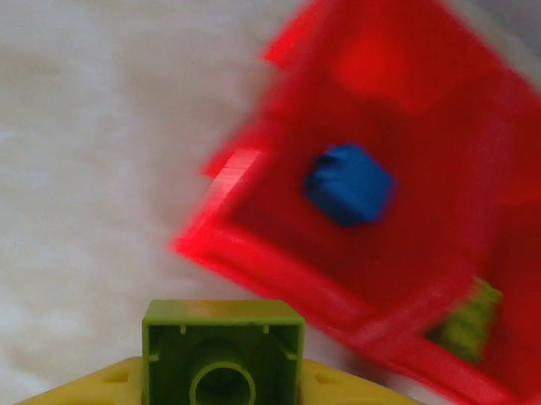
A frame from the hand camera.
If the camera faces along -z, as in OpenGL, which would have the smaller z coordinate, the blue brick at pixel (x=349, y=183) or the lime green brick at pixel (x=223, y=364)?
The blue brick
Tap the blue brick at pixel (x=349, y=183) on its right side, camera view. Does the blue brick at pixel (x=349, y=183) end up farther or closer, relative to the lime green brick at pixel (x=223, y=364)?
Closer
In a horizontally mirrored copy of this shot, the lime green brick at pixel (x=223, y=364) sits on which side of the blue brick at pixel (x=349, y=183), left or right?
Right
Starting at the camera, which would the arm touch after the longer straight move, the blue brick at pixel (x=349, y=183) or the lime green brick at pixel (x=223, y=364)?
The blue brick
